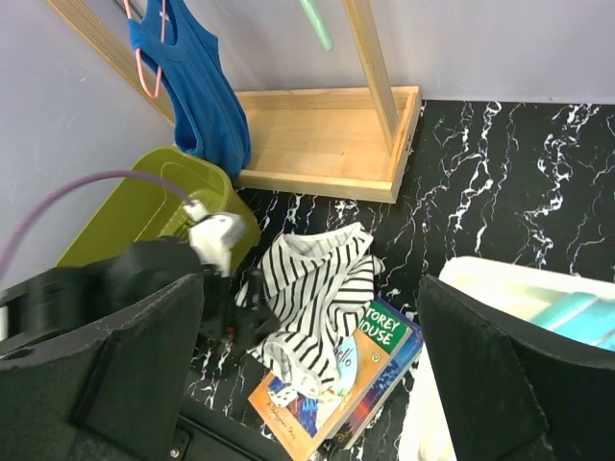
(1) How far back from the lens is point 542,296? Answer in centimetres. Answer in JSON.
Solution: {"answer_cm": 31.4}
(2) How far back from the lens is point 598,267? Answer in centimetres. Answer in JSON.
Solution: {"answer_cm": 54.2}
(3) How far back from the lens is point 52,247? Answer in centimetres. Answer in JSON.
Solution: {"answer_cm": 77.9}
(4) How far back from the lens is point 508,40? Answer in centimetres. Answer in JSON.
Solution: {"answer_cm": 60.4}
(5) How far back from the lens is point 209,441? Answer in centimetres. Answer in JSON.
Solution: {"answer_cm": 63.6}
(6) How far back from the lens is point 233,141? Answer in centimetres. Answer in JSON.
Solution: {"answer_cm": 73.7}
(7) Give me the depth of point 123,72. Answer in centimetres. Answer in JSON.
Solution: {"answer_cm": 75.4}
